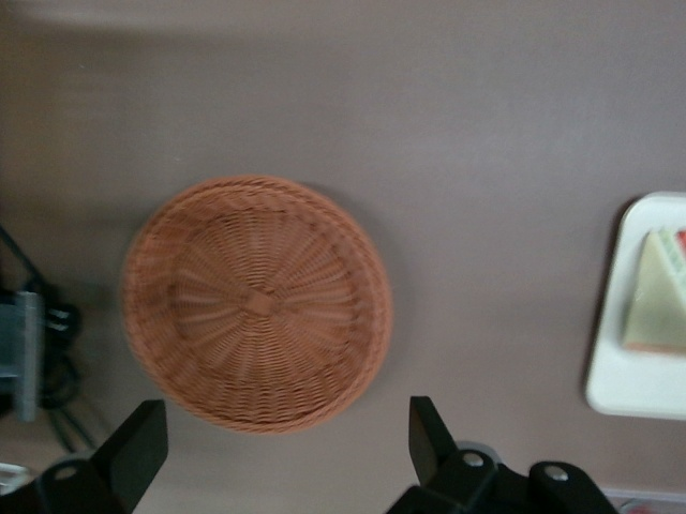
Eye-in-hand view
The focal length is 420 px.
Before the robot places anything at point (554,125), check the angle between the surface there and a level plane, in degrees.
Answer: 0
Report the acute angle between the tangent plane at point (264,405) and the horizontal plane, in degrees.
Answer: 45
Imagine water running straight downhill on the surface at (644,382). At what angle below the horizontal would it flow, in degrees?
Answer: 0
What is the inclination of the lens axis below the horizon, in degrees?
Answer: 77
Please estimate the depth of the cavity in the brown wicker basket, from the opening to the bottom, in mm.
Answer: 41
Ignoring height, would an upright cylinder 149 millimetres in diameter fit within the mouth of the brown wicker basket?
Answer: yes
